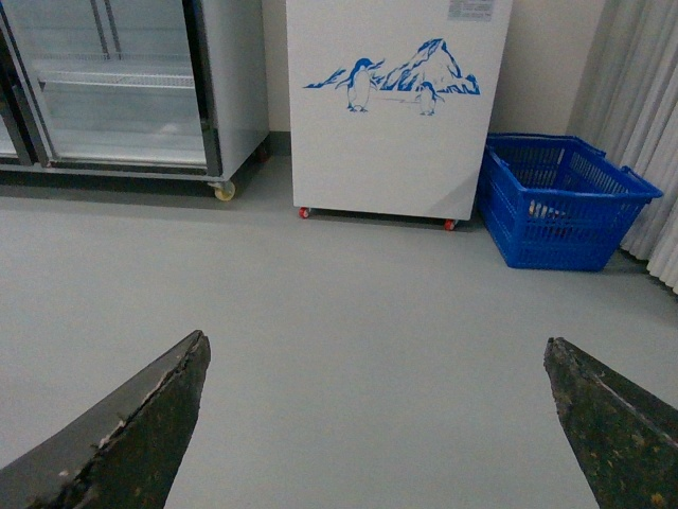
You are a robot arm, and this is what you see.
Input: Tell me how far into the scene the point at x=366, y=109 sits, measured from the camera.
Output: The camera is 106.3cm from the point at x=366, y=109.
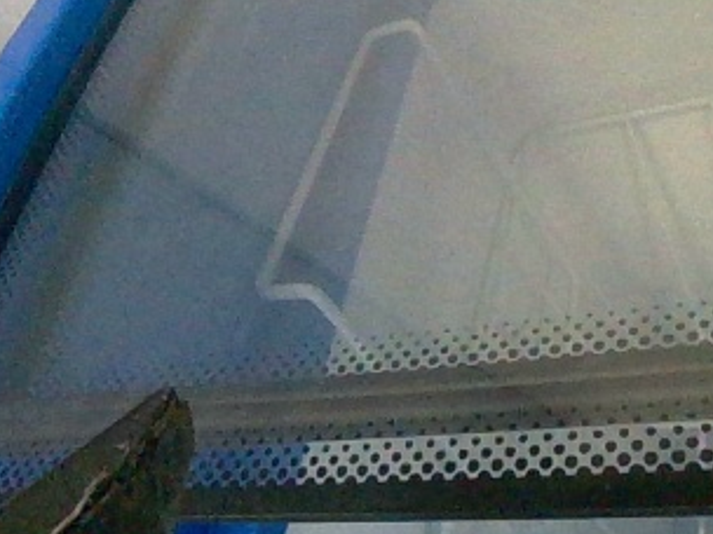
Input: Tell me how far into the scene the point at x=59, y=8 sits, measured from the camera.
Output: The camera is 29.7cm from the point at x=59, y=8.
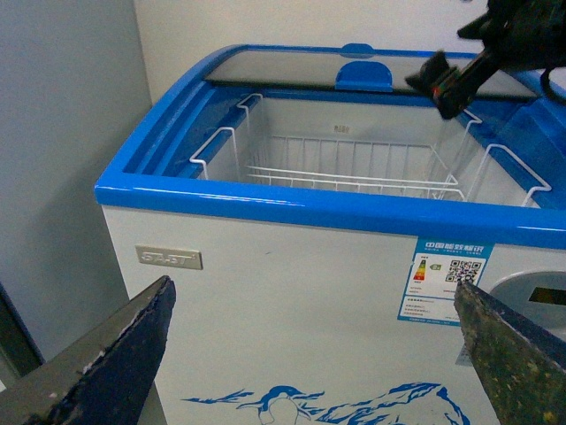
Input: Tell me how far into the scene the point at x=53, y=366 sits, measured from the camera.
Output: The camera is 6.4cm from the point at x=53, y=366.
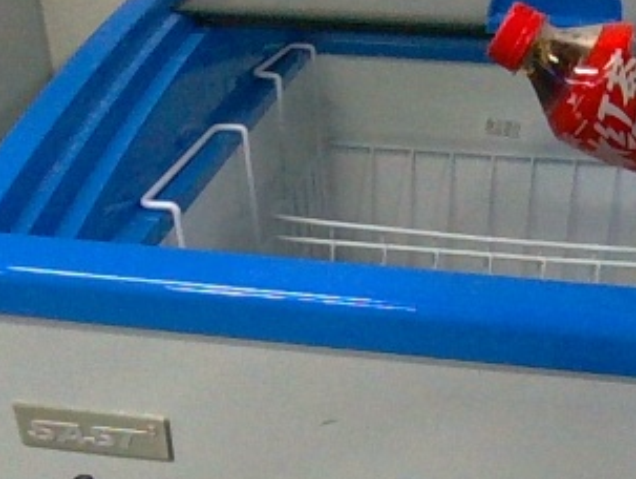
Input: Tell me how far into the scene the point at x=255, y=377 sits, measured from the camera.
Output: The camera is 33.7cm from the point at x=255, y=377.
